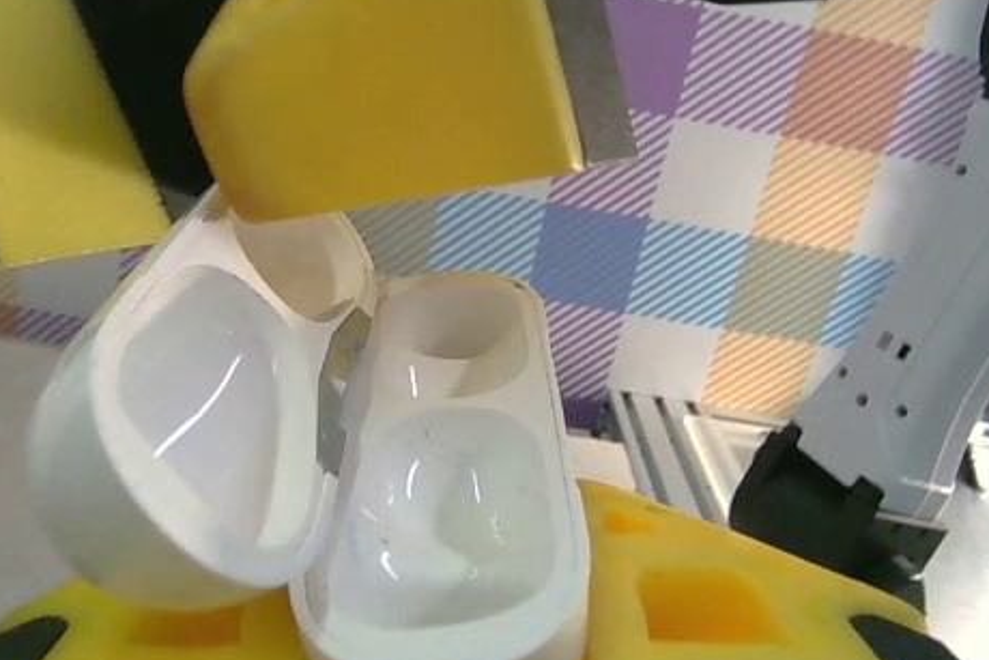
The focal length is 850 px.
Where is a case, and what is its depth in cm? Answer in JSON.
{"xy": [450, 521], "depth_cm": 6.3}
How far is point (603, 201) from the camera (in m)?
0.705
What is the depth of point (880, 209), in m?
0.707
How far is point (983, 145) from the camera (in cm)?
37.4
